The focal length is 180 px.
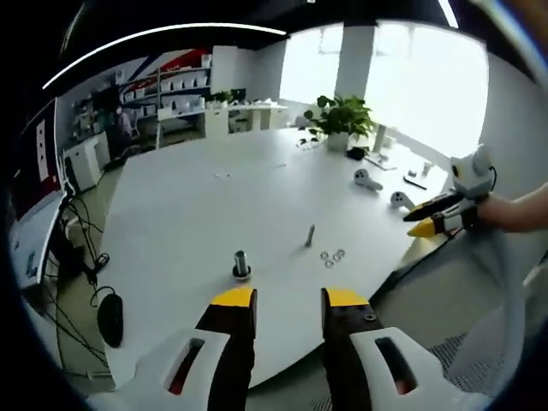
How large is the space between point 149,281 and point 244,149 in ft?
2.516

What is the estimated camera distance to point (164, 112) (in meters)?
1.893

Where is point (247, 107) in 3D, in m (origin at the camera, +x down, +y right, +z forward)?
(-1.826, -0.694, 2.845)

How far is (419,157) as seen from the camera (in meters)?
1.422

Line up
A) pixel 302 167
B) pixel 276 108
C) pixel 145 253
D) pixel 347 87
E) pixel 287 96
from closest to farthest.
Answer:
pixel 145 253 < pixel 302 167 < pixel 347 87 < pixel 276 108 < pixel 287 96

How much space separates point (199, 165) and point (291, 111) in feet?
11.246

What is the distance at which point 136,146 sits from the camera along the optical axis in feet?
8.748

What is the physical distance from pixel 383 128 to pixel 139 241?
1.366m

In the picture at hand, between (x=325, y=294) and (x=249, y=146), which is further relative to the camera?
(x=249, y=146)

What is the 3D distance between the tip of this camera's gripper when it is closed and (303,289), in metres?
0.217

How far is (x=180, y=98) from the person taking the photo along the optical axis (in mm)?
3471

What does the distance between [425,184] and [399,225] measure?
2.007 feet

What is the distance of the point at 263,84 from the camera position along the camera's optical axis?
3.932 metres

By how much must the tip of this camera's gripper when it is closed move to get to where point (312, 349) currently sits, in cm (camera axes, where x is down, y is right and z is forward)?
(17.3, 4.4, 9.8)

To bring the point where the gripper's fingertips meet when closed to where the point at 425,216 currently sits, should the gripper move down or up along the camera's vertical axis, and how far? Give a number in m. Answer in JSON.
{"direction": "up", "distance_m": 0.037}

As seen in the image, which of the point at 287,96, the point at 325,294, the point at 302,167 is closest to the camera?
the point at 325,294

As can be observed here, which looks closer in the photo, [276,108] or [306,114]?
[306,114]

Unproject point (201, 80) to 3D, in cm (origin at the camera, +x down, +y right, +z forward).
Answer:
(-343.2, -227.3, 356.1)

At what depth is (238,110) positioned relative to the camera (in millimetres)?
3965

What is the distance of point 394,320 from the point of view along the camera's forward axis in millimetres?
255

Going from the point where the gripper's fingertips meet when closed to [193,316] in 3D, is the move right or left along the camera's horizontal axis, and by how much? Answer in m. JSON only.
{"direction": "left", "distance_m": 0.156}

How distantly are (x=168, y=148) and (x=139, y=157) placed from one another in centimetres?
19.4

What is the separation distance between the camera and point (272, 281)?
323 millimetres

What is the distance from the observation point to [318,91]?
2848 mm

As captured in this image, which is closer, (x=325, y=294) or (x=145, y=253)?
(x=325, y=294)

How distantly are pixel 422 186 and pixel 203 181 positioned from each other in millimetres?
1059

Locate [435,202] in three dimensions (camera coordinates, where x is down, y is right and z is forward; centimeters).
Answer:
(-1.2, 27.2, 25.0)
